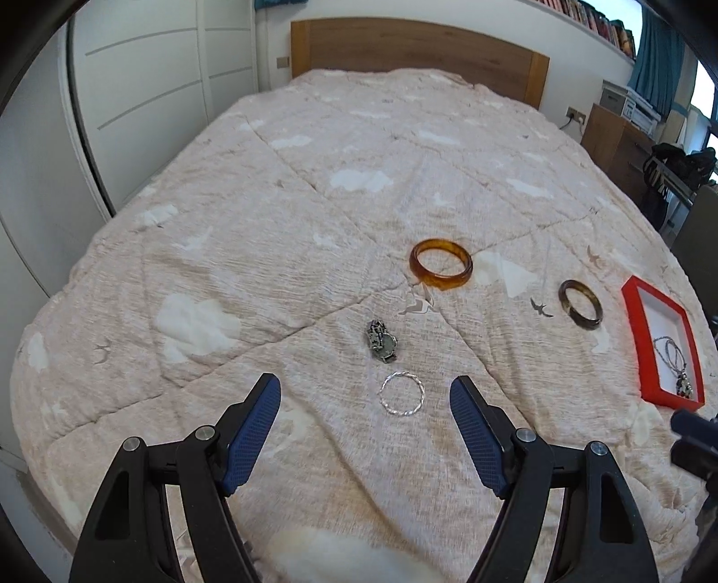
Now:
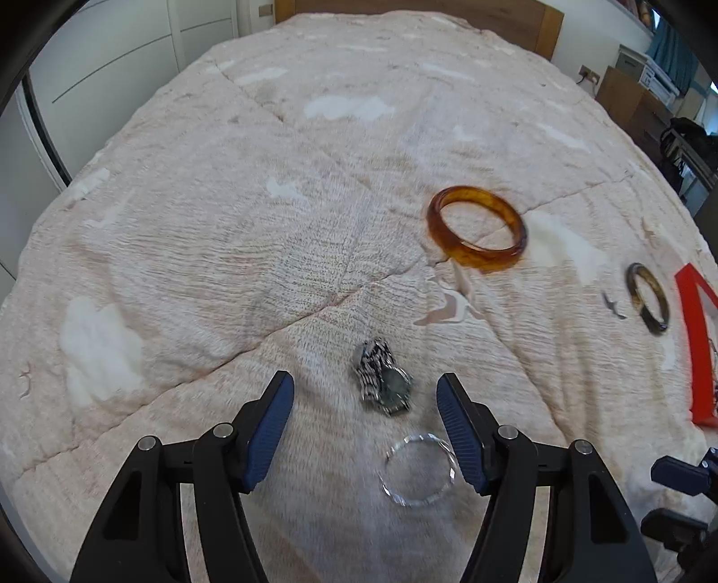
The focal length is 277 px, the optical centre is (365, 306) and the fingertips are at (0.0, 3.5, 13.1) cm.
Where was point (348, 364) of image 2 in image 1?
[363, 332]
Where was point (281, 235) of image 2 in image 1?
[327, 266]
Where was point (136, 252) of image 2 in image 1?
[227, 269]
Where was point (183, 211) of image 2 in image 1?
[261, 248]
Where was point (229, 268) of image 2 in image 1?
[297, 282]
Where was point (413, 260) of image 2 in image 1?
[399, 282]
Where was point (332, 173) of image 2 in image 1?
[353, 232]
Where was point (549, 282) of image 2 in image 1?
[485, 293]
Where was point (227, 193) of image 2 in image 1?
[289, 240]
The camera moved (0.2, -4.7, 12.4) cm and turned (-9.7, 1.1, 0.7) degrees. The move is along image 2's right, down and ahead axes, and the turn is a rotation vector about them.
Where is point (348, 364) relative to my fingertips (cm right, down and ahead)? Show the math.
In image 1: (363, 332)
Lens distortion: small
Without the rotation = (363, 332) rotated by (9.7, -1.1, -0.7) degrees = (358, 285)
Parallax in y = 285 - 364 = -79 px
Pixels from centre = 285 - 306 = -21 px
Depth = (focal length · move down - pixels from centre · move ahead) / parallax = (277 · (-4.7) - (-21) · 12.4) / (-79) = (-1301.9 - (-260.4)) / (-79) = -1041.5 / (-79) = 13.2 cm
Right of the camera = (x - centre x) · depth / focal length = (348 - 365) · 13.2 / 277 = -0.8 cm
Down from the camera = (y - centre y) · depth / focal length = (364 - 306) · 13.2 / 277 = 2.8 cm
Offset = (right, down, depth) - fingertips = (-0.8, 2.8, 13.2) - (0.0, 3.5, 13.1) = (-0.8, -0.7, 0.1) cm
Would the fingertips close on that exact spot? yes
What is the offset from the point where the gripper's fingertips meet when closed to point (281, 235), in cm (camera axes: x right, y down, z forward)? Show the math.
In image 1: (327, 266)
Lens distortion: too large to triangulate
Estimated depth ≈ 15.3 cm
Right of the camera ≈ -4.9 cm
Down from the camera ≈ -4.2 cm
Offset = (right, down, depth) - fingertips = (-4.9, -4.2, 15.3) - (0.0, 3.5, 13.1) = (-4.9, -7.7, 2.2) cm
Would the fingertips close on that exact spot? no
